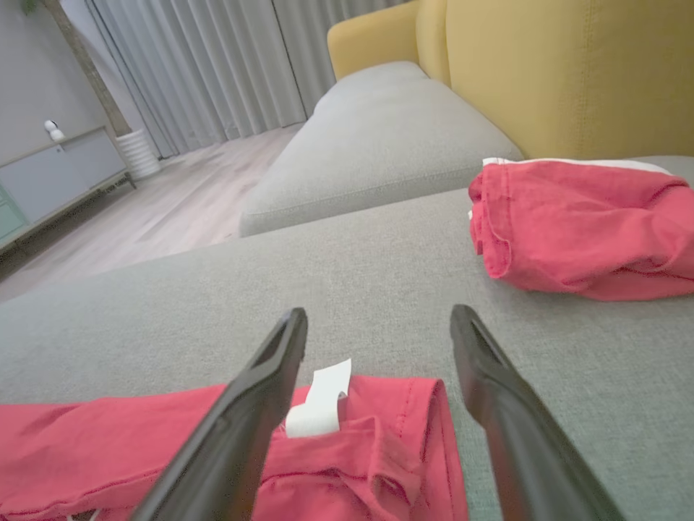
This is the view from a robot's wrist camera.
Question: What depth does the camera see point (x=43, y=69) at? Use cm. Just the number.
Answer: 281.8

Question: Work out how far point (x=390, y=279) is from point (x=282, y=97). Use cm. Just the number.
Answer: 382.4

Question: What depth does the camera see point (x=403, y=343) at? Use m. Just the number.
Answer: 0.228

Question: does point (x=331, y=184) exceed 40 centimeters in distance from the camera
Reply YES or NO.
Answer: YES

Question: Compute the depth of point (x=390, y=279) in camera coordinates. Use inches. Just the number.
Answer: 11.4

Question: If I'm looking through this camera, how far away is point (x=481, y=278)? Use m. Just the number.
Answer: 0.259

